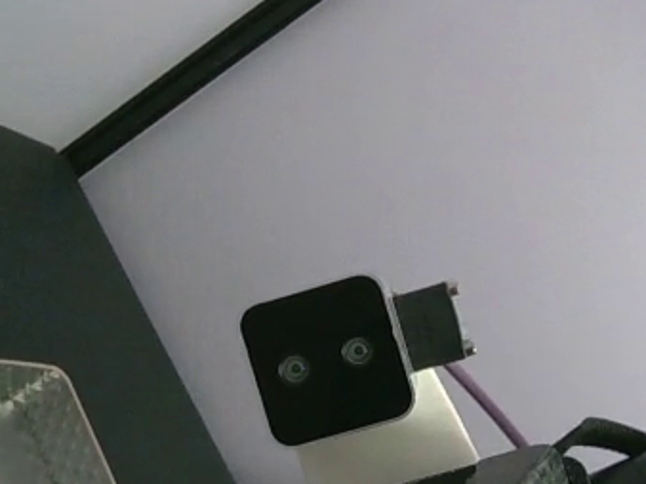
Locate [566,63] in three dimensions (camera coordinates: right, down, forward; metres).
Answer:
(0.267, -0.195, 0.802)

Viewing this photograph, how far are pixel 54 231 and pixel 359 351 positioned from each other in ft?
2.173

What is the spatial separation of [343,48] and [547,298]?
377 mm

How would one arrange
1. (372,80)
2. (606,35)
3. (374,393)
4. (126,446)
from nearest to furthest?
(374,393) → (126,446) → (606,35) → (372,80)

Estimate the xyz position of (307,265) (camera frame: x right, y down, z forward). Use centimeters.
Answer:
(-1.6, 2.8, 86.0)

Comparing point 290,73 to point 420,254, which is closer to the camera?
point 420,254

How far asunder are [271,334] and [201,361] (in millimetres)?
695

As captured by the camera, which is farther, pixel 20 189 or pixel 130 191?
pixel 130 191

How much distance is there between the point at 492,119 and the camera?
81.9cm

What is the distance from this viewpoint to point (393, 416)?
7.78 inches

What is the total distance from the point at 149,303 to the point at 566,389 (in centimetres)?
49.4

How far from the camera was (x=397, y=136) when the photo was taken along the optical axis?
0.853 m

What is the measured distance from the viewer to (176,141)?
37.30 inches

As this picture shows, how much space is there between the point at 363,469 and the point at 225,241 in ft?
2.338

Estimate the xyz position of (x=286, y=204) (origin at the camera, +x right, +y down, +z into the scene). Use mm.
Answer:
(-40, -42, 883)

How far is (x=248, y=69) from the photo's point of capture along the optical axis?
93.2 cm

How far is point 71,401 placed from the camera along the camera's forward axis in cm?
56.3

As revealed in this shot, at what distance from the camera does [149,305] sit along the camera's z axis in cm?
91.5

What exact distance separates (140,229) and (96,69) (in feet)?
0.626

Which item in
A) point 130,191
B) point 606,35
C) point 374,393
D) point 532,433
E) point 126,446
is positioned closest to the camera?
point 374,393

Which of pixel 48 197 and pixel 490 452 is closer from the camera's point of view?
pixel 490 452

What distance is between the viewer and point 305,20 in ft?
3.010

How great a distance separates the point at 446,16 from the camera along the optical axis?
2.815 feet
